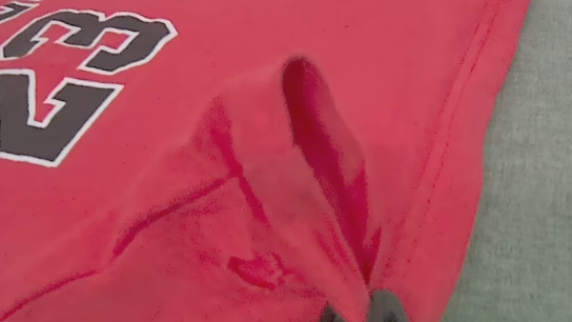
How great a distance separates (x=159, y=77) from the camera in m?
0.219

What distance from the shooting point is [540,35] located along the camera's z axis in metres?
0.201

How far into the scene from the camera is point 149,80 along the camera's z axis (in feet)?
0.716

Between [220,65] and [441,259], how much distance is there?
0.120 metres

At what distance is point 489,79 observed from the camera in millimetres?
182

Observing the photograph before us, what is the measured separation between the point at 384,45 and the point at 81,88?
0.400ft

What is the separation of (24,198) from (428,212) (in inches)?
5.39

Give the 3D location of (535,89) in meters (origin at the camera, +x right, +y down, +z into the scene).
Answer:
(0.090, -0.026, 0.183)

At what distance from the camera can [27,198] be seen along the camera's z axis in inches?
7.44

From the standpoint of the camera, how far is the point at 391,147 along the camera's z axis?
0.163 m

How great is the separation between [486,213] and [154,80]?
0.138m

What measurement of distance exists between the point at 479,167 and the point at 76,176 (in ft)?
0.446

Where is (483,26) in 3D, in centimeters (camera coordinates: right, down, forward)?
(7.6, -5.1, 19.8)

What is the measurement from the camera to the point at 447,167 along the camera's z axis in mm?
158

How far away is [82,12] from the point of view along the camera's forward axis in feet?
0.873

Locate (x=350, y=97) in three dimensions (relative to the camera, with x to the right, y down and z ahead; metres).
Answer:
(0.023, -0.022, 0.183)

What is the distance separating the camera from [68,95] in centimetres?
22.2
